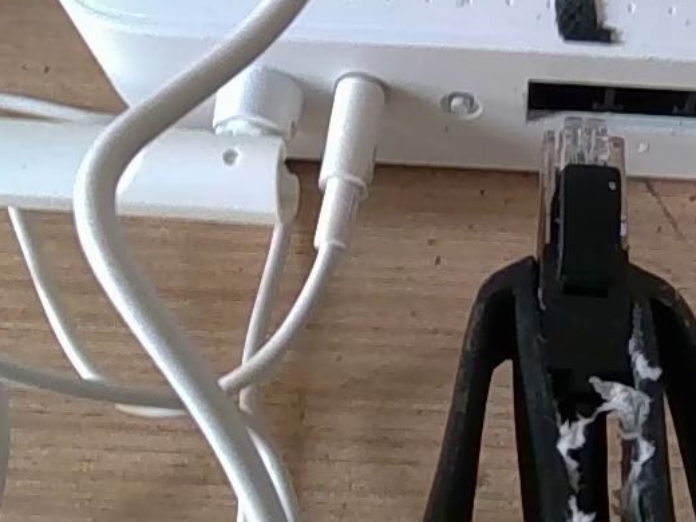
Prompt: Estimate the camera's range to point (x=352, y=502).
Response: About 5.4 in

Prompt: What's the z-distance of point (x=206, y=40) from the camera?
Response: About 5.6 in

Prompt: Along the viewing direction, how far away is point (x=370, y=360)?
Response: About 5.8 in

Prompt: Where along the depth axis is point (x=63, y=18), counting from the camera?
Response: About 7.6 in

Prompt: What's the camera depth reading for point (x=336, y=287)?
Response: About 6.1 in

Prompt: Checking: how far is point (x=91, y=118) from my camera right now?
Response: About 6.9 in

